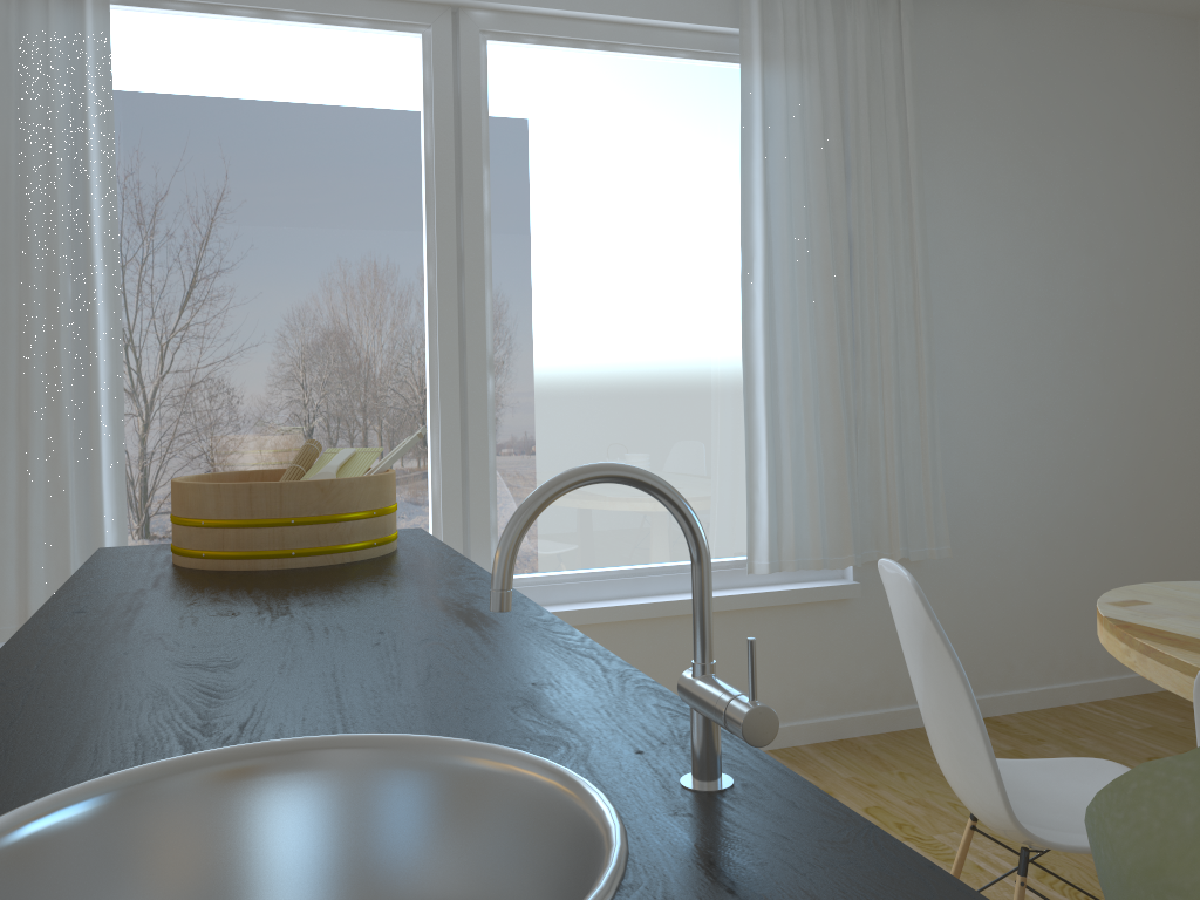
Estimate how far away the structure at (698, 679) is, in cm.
64.1
